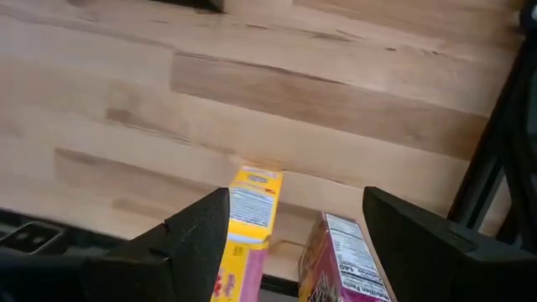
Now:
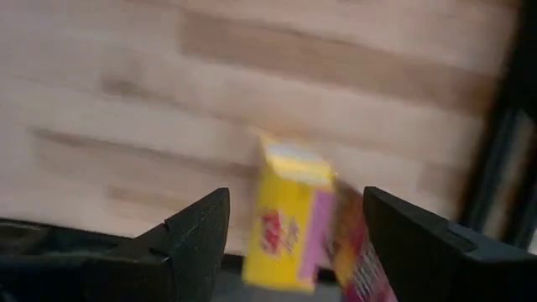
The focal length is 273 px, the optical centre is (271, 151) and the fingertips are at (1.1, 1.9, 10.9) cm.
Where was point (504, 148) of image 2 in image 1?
[487, 192]
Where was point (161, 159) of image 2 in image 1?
[157, 179]
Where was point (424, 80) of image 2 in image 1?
[412, 120]
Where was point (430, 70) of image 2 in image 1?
[418, 110]
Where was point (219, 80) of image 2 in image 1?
[207, 113]
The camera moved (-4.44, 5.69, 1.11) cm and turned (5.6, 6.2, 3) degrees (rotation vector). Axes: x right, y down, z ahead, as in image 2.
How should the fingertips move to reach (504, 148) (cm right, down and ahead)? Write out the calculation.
Match in image 1: (487, 192)
Lens distortion: small
Without the rotation = (487, 192) rotated by (-5.6, -6.2, -3) degrees = (448, 206)
Shift in y = 206 - 148 = 58 px
Pixels from centre = 206 - 151 = 55 px
Depth = (focal length × move down - pixels from centre × move ahead) / shift = (273 × 5.69 - 55 × 1.11) / 58 = (1553.37 - 61.05) / 58 = 1492.32 / 58 = 25.7 cm
Right of the camera ≈ 22.3 cm
Down from the camera ≈ -0.2 cm
From the fingertips = (right, down, depth) - fingertips = (22.3, -0.2, 25.7) - (1.1, 1.9, 10.9) = (21.2, -2.1, 14.8) cm
Between the fingers? no
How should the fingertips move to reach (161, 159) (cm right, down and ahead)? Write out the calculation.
Match in image 1: (157, 179)
Lens distortion: small
Without the rotation = (157, 179) rotated by (-5.6, -6.2, -3) degrees = (121, 216)
Shift in y = 216 - 159 = 57 px
Pixels from centre = 216 - 151 = 65 px
Depth = (focal length × move down - pixels from centre × move ahead) / shift = (273 × 5.69 - 65 × 1.11) / 57 = (1553.37 - 72.15) / 57 = 1481.22 / 57 = 26.0 cm
Right of the camera = (x - centre x) × depth / focal length = (161 - 271) × 26.0 / 273 = -10.5 cm
Down from the camera = (y - centre y) × depth / focal length = (159 - 151) × 26.0 / 273 = 0.8 cm
From the fingertips = (right, down, depth) - fingertips = (-10.5, 0.8, 26.0) - (1.1, 1.9, 10.9) = (-11.6, -1.1, 15.1) cm
Between the fingers? no
